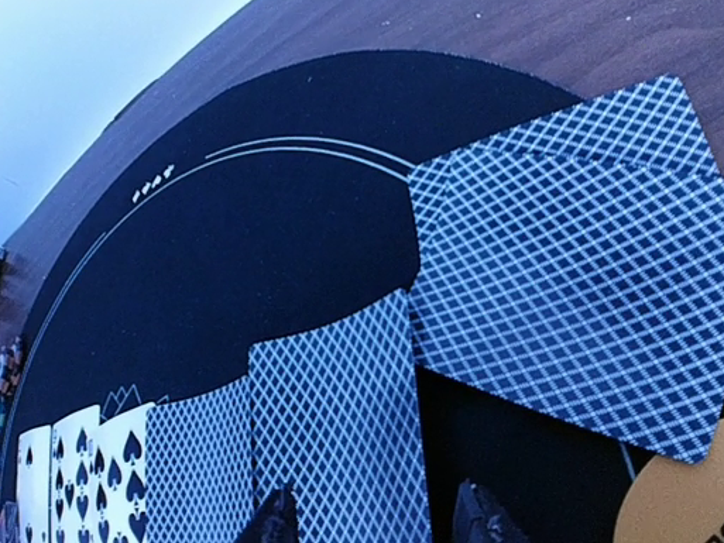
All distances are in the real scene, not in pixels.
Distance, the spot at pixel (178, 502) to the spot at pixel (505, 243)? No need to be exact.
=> 0.14 m
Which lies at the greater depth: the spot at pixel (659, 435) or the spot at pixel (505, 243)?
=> the spot at pixel (505, 243)
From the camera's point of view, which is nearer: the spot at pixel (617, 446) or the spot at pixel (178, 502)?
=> the spot at pixel (617, 446)
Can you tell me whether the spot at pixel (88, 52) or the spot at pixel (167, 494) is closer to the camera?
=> the spot at pixel (167, 494)
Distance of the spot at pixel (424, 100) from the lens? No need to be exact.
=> 0.16 m
